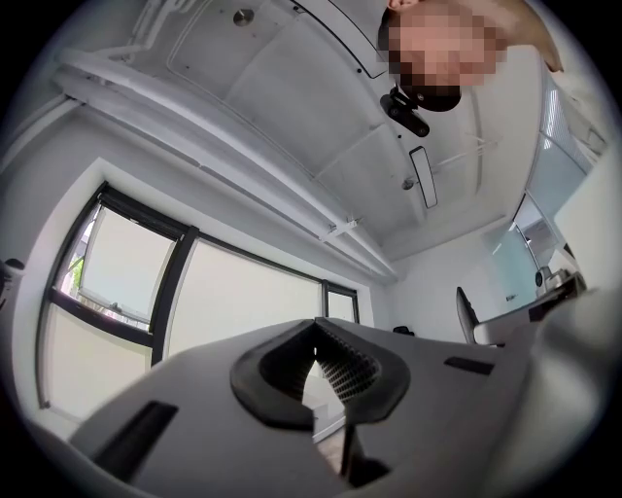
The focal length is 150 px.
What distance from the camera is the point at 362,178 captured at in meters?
2.24

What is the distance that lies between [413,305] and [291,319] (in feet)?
8.37

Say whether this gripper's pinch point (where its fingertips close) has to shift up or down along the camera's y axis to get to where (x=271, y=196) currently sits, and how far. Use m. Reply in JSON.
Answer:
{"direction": "up", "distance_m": 0.435}

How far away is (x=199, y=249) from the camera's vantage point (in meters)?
1.07

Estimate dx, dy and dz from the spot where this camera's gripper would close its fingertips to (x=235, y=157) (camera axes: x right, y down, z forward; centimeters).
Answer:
(-50.7, -65.4, 70.3)

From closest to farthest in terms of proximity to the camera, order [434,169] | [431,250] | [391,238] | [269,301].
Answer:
[269,301] < [434,169] < [431,250] < [391,238]

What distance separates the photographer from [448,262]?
2.33m

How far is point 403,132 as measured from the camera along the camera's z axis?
1.58m

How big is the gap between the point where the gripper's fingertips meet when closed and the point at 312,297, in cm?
185.8

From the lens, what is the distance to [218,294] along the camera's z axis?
106.9 cm

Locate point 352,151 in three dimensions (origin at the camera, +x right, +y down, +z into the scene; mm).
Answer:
(588, -1406, 1862)

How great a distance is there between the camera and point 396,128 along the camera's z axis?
1554mm

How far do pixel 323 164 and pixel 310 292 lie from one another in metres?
1.85

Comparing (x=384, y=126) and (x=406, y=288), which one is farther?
(x=406, y=288)

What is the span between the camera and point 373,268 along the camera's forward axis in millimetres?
2231

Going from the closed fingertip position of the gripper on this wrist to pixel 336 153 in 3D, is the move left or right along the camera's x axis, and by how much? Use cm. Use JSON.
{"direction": "right", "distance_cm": 35.1}

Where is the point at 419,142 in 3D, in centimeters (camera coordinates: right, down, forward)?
(165.7, -163.1, 166.5)

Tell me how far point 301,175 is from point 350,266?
4.945 ft

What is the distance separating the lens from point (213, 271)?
110.6cm

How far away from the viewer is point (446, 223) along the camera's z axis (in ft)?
8.45

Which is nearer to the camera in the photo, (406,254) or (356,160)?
(356,160)

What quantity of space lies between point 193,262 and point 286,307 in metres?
1.01

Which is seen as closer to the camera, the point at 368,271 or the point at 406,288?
the point at 368,271

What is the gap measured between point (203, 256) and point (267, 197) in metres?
0.74

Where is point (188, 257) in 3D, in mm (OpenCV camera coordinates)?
(-950, 70, 934)

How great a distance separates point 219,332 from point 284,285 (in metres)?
0.82

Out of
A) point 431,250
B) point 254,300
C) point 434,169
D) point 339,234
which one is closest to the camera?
point 254,300
